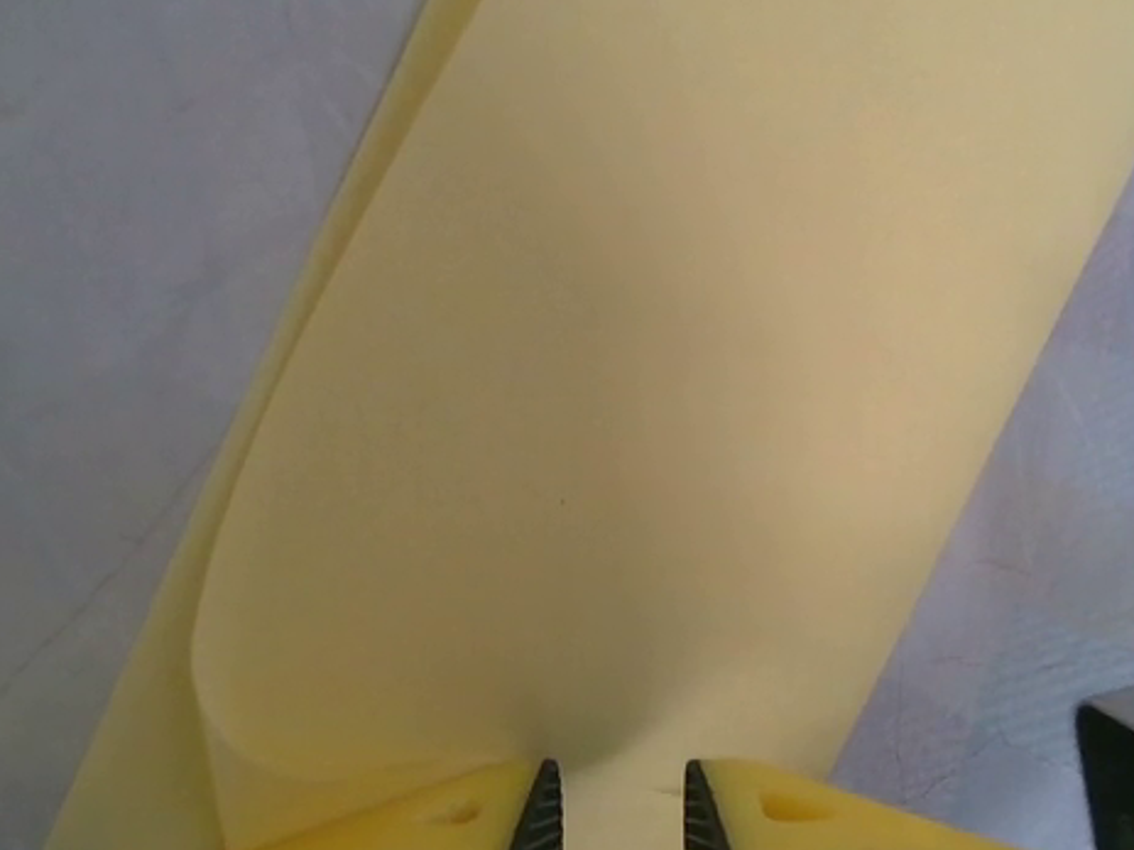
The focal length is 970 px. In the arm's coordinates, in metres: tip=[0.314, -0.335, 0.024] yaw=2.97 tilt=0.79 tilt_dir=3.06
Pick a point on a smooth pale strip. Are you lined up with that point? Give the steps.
Smooth pale strip: at (140, 819)
Going straight down, the gripper lands at: (581, 783)
Gap right in the image ≈ -0.039 m
Gap up in the image ≈ 0.020 m (as if seen from straight overhead; perspective puts the point's pixel below the landing spot)
Image right, in the arm's axes = (cos(yaw), sin(yaw)) = (cos(2.97), sin(2.97)) = (-0.985, 0.171)
Image up, in the arm's axes = (-sin(yaw), cos(yaw)) = (-0.171, -0.985)
Move = gap right × image right + gap up × image up = -0.039 × (-0.985, 0.171) + 0.020 × (-0.171, -0.985) = (0.035, -0.026) m
Target = tip + move = (0.314, -0.335) + (0.035, -0.026) = (0.349, -0.361) m
Distance to move = √(0.035² + (-0.026)²) = 0.044 m
Lined up (within 0.02 m)? 0.044 ≥ 0.02, so no
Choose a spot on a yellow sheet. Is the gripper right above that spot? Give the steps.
Yellow sheet: at (733, 189)
Going straight down, the gripper lands at: (581, 783)
Gap right in the image ≈ 0.019 m
Gap up in the image ≈ 0.056 m
Image right, in the arm's axes = (cos(yaw), sin(yaw)) = (cos(2.97), sin(2.97)) = (-0.985, 0.171)
Image up, in the arm's axes = (-sin(yaw), cos(yaw)) = (-0.171, -0.985)
Move = gap right × image right + gap up × image up = 0.019 × (-0.985, 0.171) + 0.056 × (-0.171, -0.985) = (-0.028, -0.052) m
Target = tip + move = (0.314, -0.335) + (-0.028, -0.052) = (0.286, -0.387) m
Distance to move = √((-0.028)² + (-0.052)²) = 0.059 m
Lined up (within 0.02 m)? 0.059 ≥ 0.02, so no
